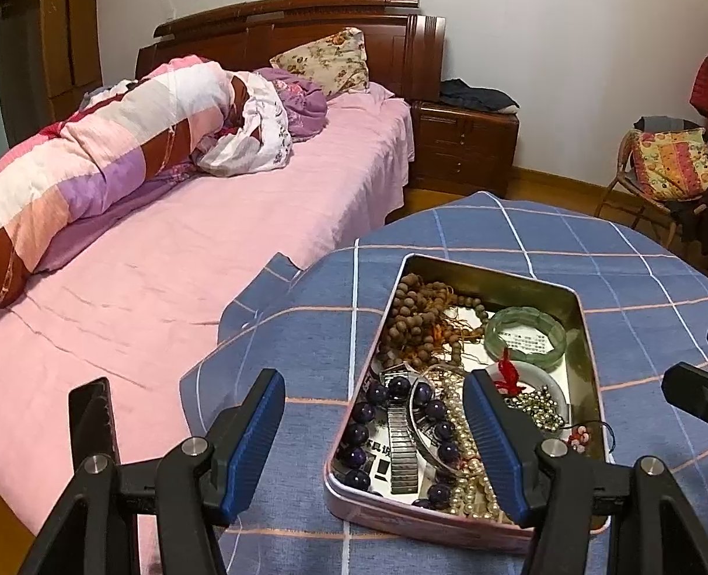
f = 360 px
(1) Give me the depth of pixel 619,91. Give it in metres.
Solution: 1.448
(2) What's the depth to the pink sheet seen at 164,278 in metres?
Solution: 0.559
(3) Camera-to-pixel 575,78 range in metres?
Solution: 1.508
(4) Along the viewing direction, how far away is pixel 365,417 in metres?
Solution: 0.192
(5) What's the z-distance of pixel 562,456 from the camera in metres?
Solution: 0.065
(6) Depth of pixel 335,23 from the viewer in metres?
Solution: 1.506
